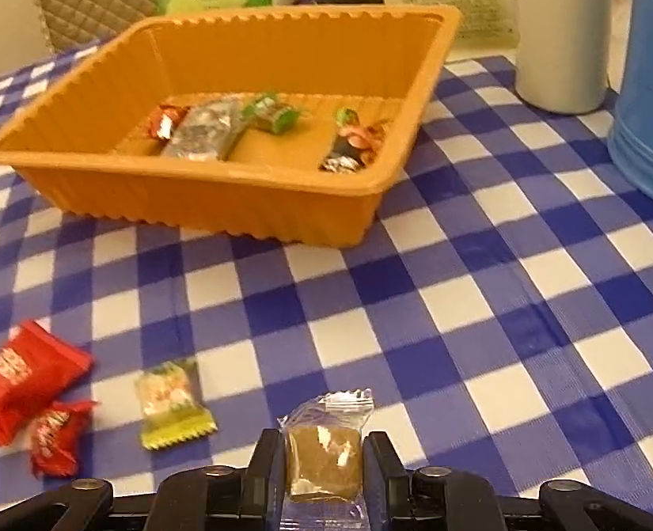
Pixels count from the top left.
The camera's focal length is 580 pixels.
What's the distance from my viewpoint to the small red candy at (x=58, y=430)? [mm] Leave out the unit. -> 232
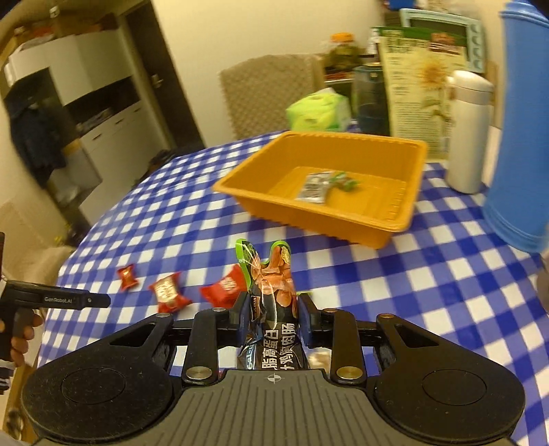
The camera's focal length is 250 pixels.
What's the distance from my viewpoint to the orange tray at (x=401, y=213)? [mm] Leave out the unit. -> 236
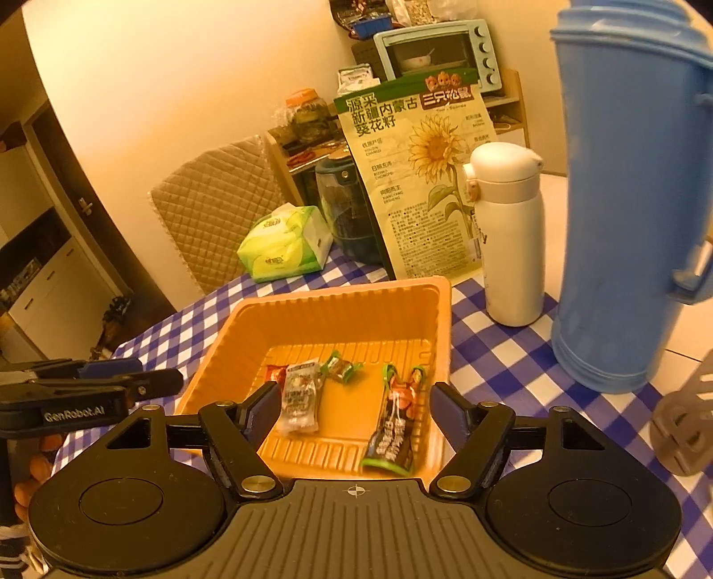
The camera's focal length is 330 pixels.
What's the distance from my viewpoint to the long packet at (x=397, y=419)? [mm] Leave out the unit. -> 275
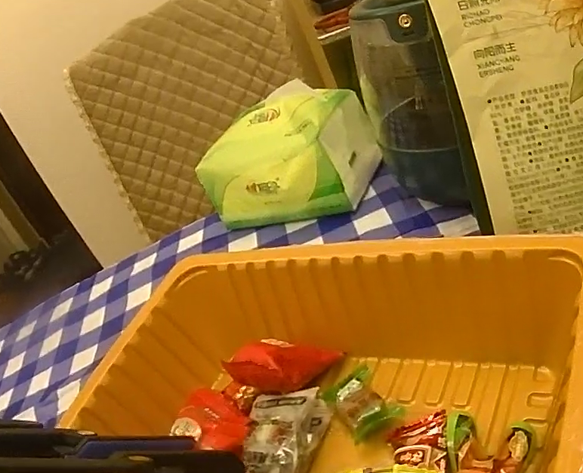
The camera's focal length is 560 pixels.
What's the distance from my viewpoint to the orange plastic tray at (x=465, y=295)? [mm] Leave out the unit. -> 270
